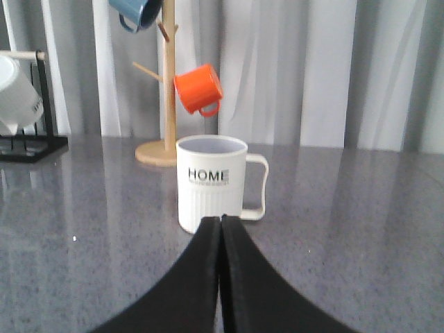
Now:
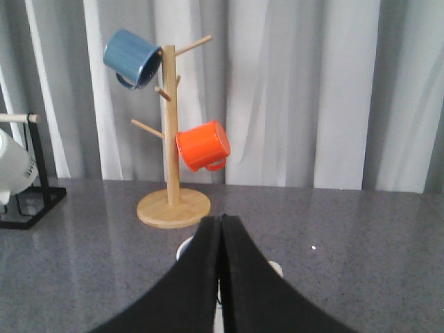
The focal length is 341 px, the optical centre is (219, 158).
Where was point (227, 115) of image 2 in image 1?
[221, 72]
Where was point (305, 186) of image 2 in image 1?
[292, 145]
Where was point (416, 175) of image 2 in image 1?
[394, 133]
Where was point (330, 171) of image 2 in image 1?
[315, 127]
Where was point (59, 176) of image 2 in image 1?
[60, 132]
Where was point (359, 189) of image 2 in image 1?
[342, 147]
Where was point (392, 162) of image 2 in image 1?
[371, 119]
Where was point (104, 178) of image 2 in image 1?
[103, 133]
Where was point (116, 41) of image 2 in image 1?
out of view
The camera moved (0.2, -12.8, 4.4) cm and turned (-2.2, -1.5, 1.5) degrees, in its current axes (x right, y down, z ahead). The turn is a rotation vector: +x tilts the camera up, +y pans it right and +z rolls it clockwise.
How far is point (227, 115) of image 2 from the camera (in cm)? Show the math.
In image 1: (221, 72)
Lens distortion: small
With the camera's turn undone = (221, 72) rotated by (2.2, 1.5, -1.5) degrees = (228, 58)
Shift in y = 58 - 115 = -57 px
Pixels from centre = 58 - 158 = -100 px
Depth = (focal length * move down - pixels from centre * move ahead) / shift = (341 * (-12.8) - (-100) * 4.4) / (-57) = (-4364.8 - (-440)) / (-57) = -3924.8 / (-57) = 68.9 cm
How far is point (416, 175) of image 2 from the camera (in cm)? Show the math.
In image 1: (394, 133)
Lens distortion: small
With the camera's turn undone = (394, 133) rotated by (2.2, 1.5, -1.5) degrees = (405, 115)
Shift in y = 115 - 175 = -60 px
Pixels from centre = 115 - 158 = -43 px
Depth = (focal length * move down - pixels from centre * move ahead) / shift = (341 * (-12.8) - (-43) * 4.4) / (-60) = (-4364.8 - (-189.2)) / (-60) = -4175.6 / (-60) = 69.6 cm
